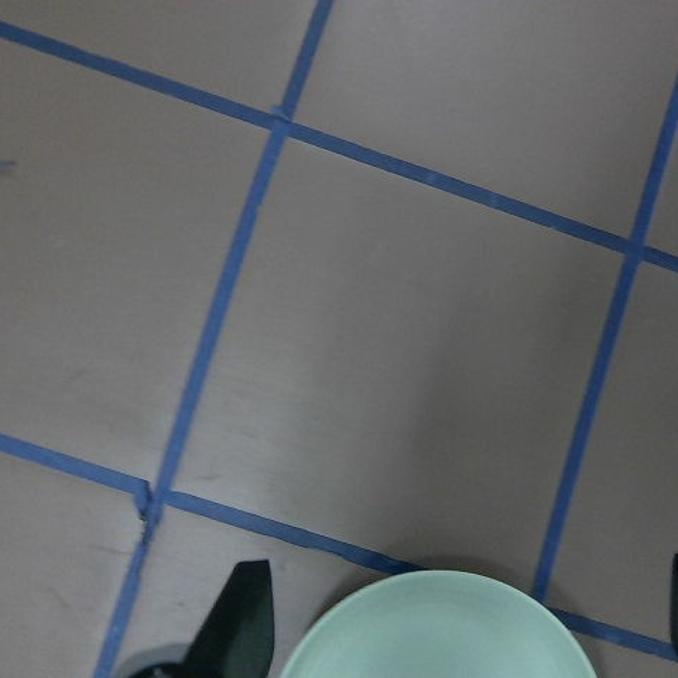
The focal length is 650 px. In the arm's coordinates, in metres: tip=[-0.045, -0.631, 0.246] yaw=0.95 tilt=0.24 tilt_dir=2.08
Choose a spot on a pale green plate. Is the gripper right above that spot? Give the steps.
Pale green plate: at (420, 625)
Where the gripper would land: (399, 475)
Error right in the picture ≈ 0.011 m
Error up in the picture ≈ -0.089 m
Picture right, in the arm's axes = (cos(yaw), sin(yaw)) = (cos(0.95), sin(0.95)) = (0.582, 0.813)
Picture up, in the arm's axes = (-sin(yaw), cos(yaw)) = (-0.813, 0.582)
Move = error right × picture right + error up × picture up = 0.011 × (0.582, 0.813) + (-0.089) × (-0.813, 0.582) = (0.079, -0.043) m
Goal = tip + move = (-0.045, -0.631) + (0.079, -0.043) = (0.034, -0.674) m
Distance to move = √(0.079² + (-0.043)²) = 0.090 m
Lined up (within 0.02 m)? 0.090 ≥ 0.02, so no
